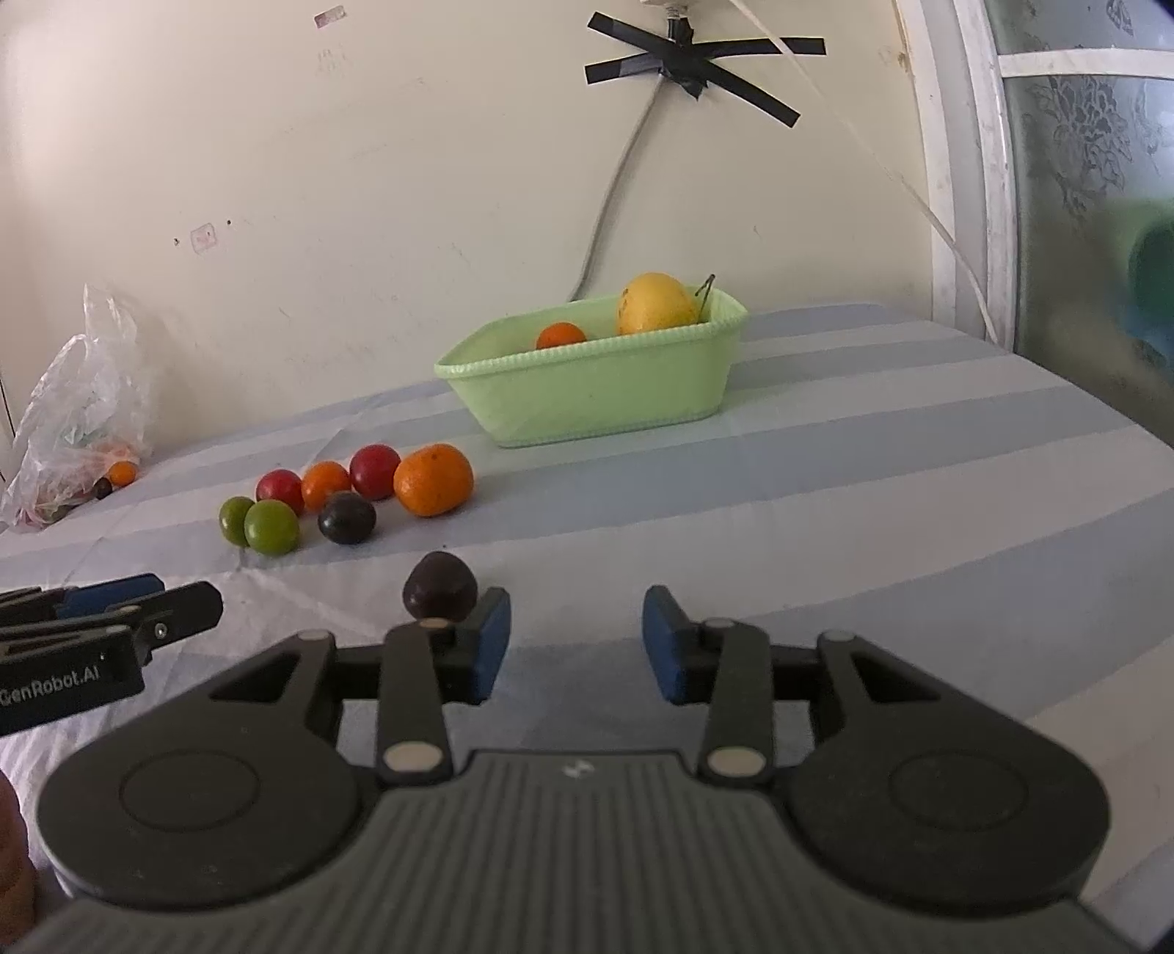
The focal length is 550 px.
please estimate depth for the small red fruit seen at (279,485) approx. 0.267 metres
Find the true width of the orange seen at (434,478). approx. 0.037 metres
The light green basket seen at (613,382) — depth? approx. 0.268 metres
